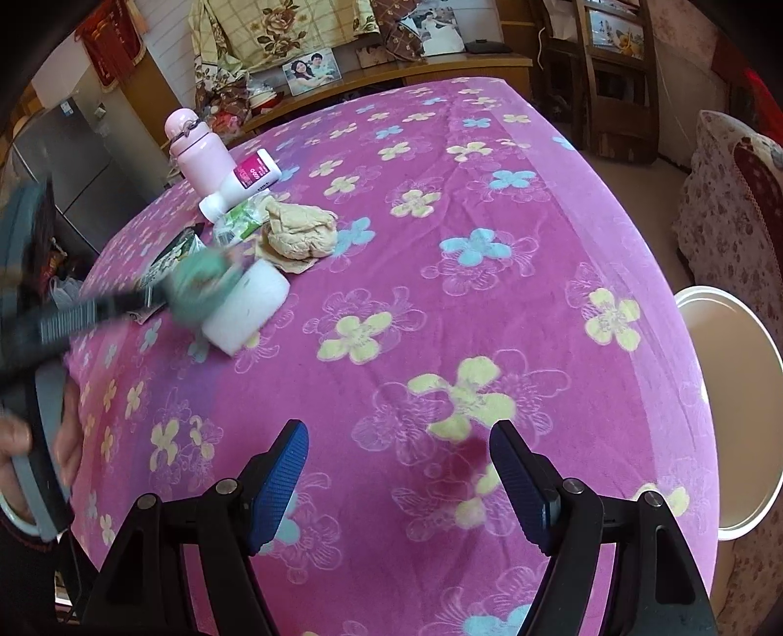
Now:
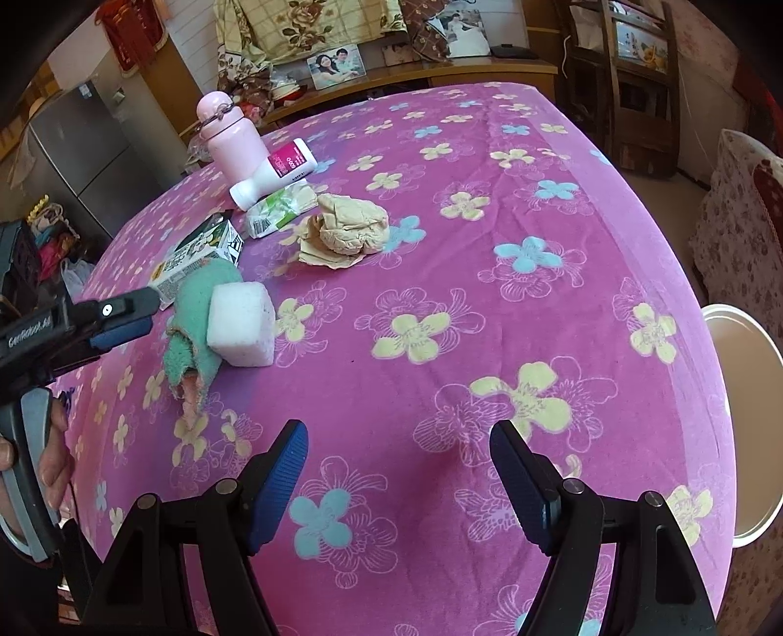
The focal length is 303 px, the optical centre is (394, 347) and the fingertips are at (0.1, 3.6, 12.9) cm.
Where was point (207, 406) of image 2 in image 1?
[178, 413]
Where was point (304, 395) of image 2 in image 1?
[258, 398]
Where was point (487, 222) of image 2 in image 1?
[436, 218]
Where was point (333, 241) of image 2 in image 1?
[280, 245]
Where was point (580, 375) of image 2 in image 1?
[525, 368]
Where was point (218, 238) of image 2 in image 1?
[185, 253]
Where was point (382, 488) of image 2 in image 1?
[325, 487]
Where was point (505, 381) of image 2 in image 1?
[444, 378]
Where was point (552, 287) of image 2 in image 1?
[499, 278]
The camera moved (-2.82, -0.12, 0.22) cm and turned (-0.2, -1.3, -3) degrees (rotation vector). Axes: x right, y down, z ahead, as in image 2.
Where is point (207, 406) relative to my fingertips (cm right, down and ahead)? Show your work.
Match in image 1: (178, 413)
Lens distortion: too large to triangulate
Depth by eye ≈ 18.4 cm
Right of the camera ≈ -13.4 cm
Down from the camera ≈ 4.2 cm
From the fingertips = (right, down, depth) - fingertips = (-13.4, 4.2, 18.4) - (0.1, 3.6, 12.9) = (-13.5, 0.6, 5.5) cm
Between the fingers? no
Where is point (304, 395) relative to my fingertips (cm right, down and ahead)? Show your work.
Match in image 1: (258, 398)
Lens distortion: too large to triangulate
Depth by eye ≈ 16.8 cm
Right of the camera ≈ -5.2 cm
Down from the camera ≈ 2.8 cm
From the fingertips = (right, down, depth) - fingertips = (-5.2, 2.8, 16.8) - (0.1, 3.6, 12.9) = (-5.3, -0.8, 3.9) cm
Between the fingers? no
